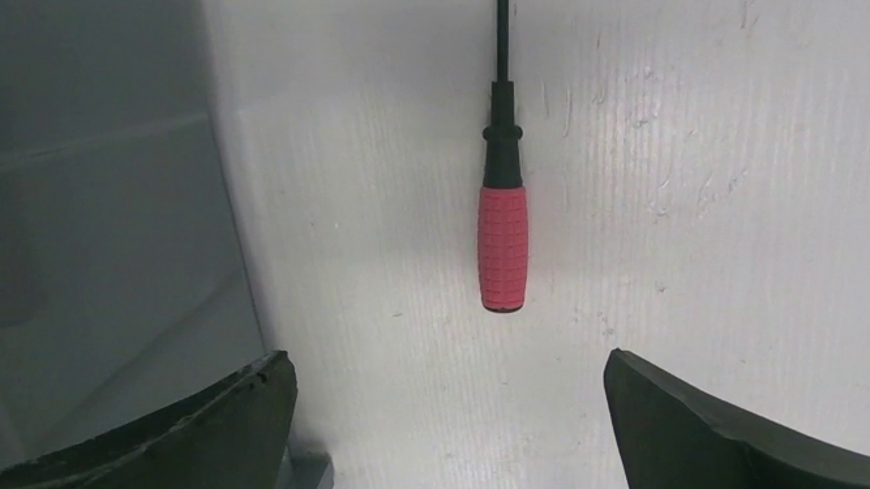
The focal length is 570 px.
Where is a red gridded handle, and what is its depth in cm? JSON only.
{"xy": [502, 202], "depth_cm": 23.1}
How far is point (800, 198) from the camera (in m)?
0.24
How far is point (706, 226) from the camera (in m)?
0.25
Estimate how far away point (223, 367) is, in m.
0.24
